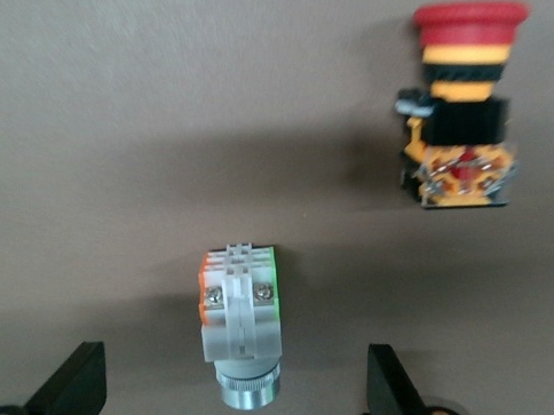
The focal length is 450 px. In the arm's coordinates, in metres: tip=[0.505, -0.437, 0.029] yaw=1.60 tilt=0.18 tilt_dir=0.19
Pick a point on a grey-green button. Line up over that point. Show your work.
Grey-green button: at (239, 324)
Spot straight below the gripper: (237, 353)
Offset right in the picture ≈ 0.001 m
Offset up in the picture ≈ 0.012 m
Picture right, in the arm's axes = (cos(yaw), sin(yaw)) = (cos(1.60), sin(1.60)) = (-0.029, 1.000)
Picture up, in the arm's axes = (-sin(yaw), cos(yaw)) = (-1.000, -0.029)
Move = offset right × picture right + offset up × picture up = 0.001 × (-0.029, 1.000) + 0.012 × (-1.000, -0.029) = (-0.012, 0.001) m
Target = tip + move = (0.505, -0.437) + (-0.012, 0.001) = (0.493, -0.436) m
Length of the move = √((-0.012)² + 0.001²) = 0.012 m
Lined up before the move (within 0.02 m)? 0.012 < 0.02, so yes
